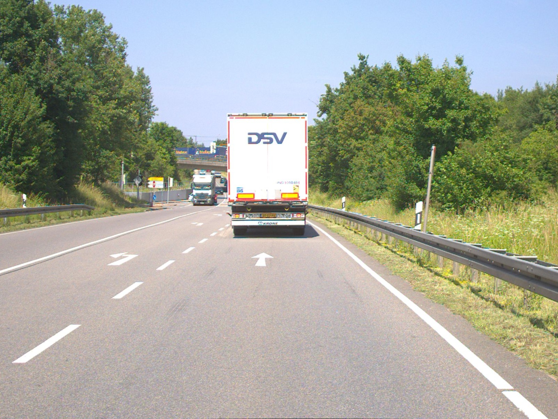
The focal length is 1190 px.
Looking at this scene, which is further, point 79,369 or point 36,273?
point 36,273

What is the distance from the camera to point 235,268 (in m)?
22.7

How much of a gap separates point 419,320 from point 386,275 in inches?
283

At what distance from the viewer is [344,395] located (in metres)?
8.73

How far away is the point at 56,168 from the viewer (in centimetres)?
6911

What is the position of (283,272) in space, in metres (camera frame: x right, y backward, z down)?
(0.08, -21.76, 1.13)

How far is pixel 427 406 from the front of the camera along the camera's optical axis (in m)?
8.33

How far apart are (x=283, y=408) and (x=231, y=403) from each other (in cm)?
40

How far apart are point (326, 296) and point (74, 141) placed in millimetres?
60574

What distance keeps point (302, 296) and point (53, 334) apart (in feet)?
17.0

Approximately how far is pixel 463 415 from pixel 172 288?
10477mm

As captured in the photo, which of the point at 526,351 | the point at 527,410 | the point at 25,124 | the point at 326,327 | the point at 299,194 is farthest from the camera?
the point at 25,124

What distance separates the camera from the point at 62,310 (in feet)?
48.6

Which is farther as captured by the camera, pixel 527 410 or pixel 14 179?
pixel 14 179

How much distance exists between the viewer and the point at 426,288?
18181 mm

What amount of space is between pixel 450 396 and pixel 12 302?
329 inches

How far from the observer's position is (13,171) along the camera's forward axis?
223 feet

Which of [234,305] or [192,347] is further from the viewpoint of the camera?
[234,305]

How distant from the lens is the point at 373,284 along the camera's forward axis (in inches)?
752

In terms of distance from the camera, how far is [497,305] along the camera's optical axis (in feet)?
48.2

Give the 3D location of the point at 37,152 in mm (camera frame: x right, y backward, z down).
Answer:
(-13702, -68130, -3222)

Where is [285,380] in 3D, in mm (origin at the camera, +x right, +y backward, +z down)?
(47, -9456, 1338)

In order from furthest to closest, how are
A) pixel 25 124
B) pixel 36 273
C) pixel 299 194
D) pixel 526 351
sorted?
1. pixel 25 124
2. pixel 299 194
3. pixel 36 273
4. pixel 526 351
